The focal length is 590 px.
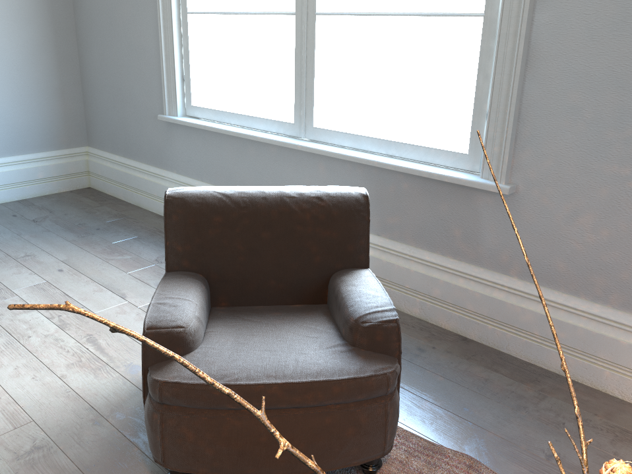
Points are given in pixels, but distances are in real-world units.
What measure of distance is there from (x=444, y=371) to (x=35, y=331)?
75.3 inches

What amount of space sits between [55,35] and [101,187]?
4.15 feet

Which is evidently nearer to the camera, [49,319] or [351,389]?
[351,389]

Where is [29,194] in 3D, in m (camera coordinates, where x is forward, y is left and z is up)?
(4.82, 2.37, 0.35)

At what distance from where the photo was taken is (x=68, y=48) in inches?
189

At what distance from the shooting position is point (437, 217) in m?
2.83

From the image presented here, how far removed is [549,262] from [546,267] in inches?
1.1

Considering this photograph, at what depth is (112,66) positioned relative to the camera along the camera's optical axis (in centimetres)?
454

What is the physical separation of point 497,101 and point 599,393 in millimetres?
1281

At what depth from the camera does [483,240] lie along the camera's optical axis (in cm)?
269

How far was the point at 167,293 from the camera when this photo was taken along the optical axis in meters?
1.96

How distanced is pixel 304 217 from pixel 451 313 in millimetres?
1042

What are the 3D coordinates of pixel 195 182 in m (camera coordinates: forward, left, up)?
(4.12, 0.85, 0.39)

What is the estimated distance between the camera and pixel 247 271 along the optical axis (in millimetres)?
2237

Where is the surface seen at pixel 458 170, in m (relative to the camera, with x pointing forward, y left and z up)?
(2.74, -0.67, 0.31)

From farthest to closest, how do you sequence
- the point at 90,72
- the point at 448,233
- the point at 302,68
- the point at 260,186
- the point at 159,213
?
the point at 90,72, the point at 159,213, the point at 302,68, the point at 448,233, the point at 260,186

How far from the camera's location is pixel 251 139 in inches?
139

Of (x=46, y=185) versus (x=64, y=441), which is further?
(x=46, y=185)

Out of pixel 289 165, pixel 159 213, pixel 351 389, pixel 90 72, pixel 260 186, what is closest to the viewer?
pixel 351 389

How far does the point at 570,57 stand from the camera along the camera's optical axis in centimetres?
225

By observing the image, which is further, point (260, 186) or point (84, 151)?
point (84, 151)

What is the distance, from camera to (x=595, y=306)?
2397 mm

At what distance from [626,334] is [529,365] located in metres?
0.44
